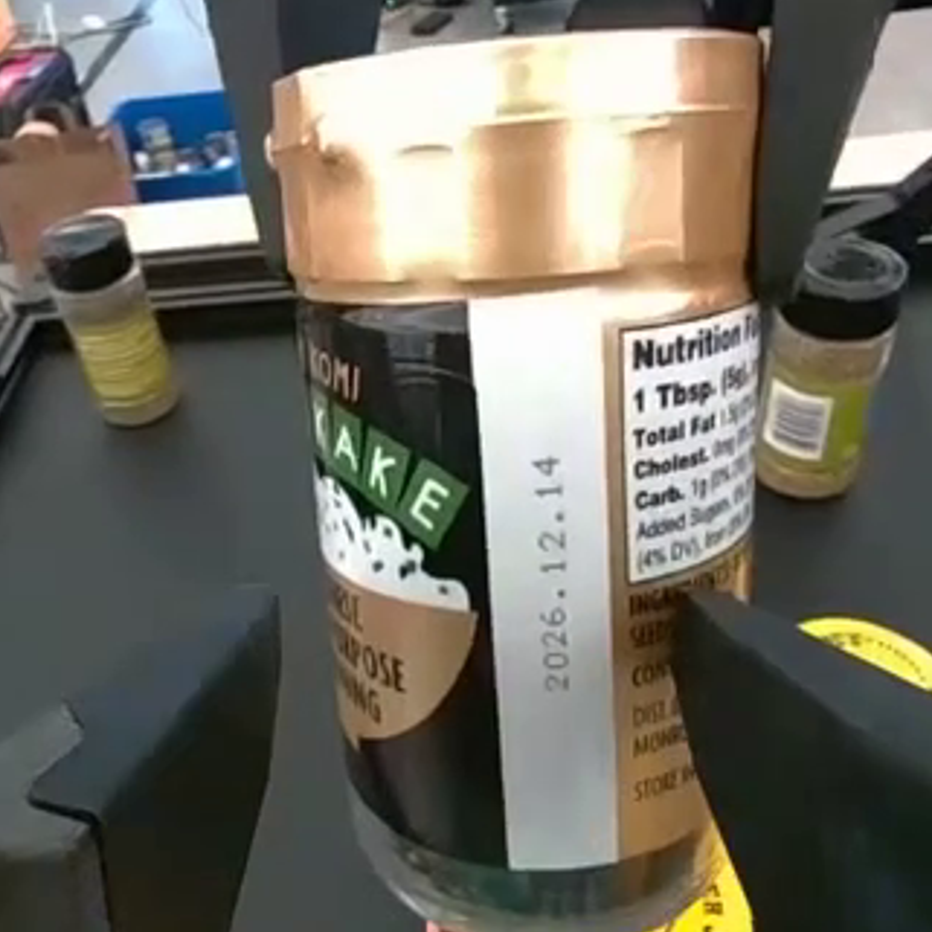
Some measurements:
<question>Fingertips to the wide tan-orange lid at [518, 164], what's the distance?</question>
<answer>5.3cm.</answer>
